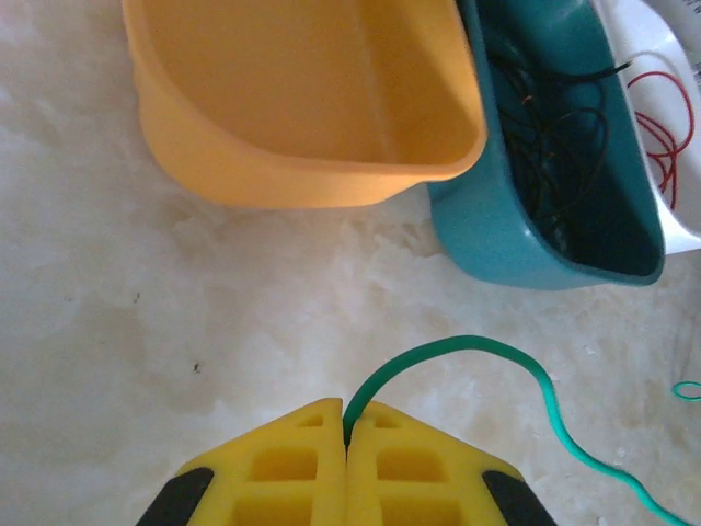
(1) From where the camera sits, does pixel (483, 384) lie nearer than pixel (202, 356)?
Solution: no
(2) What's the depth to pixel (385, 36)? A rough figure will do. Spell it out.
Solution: two hundred sixty-three millimetres
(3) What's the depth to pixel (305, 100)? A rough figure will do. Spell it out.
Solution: two hundred thirty-eight millimetres
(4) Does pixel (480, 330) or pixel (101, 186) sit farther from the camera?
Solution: pixel (480, 330)
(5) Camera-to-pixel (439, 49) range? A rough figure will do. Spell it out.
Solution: two hundred thirty millimetres
